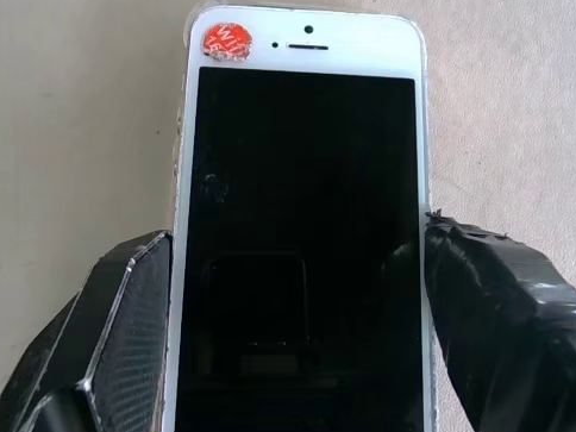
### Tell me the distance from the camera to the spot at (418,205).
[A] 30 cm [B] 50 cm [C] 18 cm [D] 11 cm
[D]

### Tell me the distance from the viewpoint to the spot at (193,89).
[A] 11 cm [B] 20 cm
[A]

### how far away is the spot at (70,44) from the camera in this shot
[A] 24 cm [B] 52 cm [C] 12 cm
[C]

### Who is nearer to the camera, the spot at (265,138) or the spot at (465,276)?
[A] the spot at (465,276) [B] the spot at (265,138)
[A]

